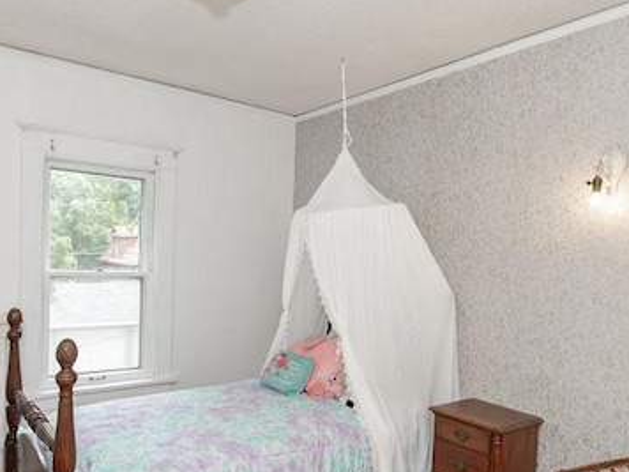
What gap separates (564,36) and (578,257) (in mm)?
1147

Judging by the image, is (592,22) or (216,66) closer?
(592,22)

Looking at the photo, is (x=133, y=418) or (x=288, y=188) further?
(x=288, y=188)

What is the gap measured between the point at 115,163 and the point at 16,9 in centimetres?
114

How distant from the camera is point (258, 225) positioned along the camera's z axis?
462cm

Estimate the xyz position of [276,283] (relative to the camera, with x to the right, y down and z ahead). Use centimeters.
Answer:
(-32, 41, 470)

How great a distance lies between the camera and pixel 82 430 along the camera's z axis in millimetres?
2595

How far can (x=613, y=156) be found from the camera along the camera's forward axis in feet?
8.93

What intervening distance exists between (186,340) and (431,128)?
7.68ft

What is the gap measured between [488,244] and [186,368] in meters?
2.38

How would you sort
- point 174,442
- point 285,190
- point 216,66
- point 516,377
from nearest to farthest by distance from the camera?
point 174,442 → point 516,377 → point 216,66 → point 285,190

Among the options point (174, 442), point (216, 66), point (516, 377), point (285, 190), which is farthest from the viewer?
point (285, 190)

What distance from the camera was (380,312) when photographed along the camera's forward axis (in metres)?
3.17

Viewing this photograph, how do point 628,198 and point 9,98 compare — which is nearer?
point 628,198

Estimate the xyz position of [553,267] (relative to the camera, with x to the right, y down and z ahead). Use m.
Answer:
(1.26, 0.17, 2.95)

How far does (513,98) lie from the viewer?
3.21 metres

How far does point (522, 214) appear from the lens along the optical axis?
123 inches

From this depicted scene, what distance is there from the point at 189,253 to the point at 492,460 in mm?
2574

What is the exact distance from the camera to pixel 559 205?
2.96 meters

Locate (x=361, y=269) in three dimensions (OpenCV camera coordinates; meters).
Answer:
(0.27, 0.20, 3.20)

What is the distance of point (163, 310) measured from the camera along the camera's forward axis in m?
4.05

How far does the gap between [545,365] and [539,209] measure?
0.83m

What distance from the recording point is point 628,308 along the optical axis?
2647 mm
